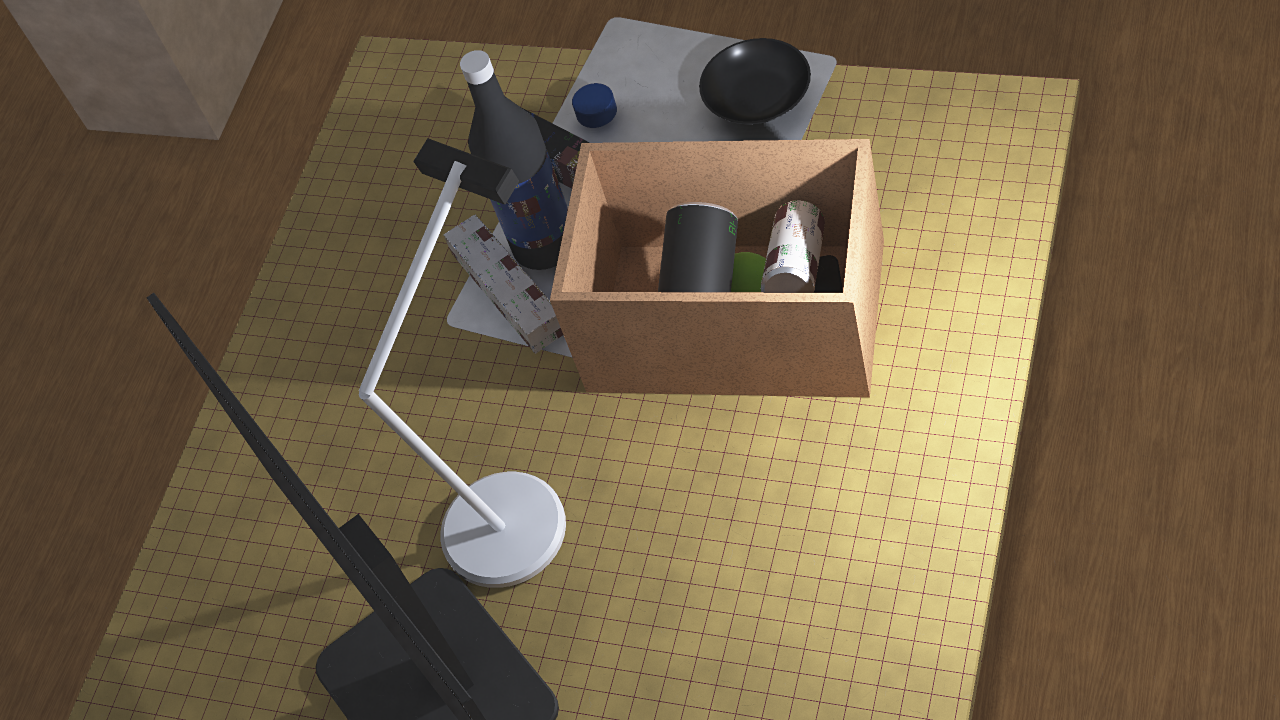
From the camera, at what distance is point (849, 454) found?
1.923 meters

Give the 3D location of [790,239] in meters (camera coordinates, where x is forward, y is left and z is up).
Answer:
(1.926, -0.152, 0.121)

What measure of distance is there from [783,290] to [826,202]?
15.1 centimetres

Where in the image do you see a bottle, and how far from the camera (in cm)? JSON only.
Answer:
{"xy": [529, 160], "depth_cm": 198.8}

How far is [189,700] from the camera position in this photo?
191.2 centimetres

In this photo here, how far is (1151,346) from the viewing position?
9.727 ft

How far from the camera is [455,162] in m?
1.638

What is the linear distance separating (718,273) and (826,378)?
15.3cm

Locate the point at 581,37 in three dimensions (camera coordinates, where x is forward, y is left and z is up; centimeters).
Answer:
(356.6, 10.9, 60.1)

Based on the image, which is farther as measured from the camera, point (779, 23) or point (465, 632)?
point (779, 23)

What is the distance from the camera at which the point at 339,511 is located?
78.84 inches

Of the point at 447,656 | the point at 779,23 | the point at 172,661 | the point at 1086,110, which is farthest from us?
the point at 779,23

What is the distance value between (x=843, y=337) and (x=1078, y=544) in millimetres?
1076

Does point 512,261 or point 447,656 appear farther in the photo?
point 512,261

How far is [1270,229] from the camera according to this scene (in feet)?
9.978

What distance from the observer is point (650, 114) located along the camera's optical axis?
87.57 inches

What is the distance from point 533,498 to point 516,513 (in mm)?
23

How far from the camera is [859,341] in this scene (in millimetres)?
1870

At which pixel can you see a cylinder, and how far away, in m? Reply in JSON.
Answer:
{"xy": [594, 105], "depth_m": 2.216}
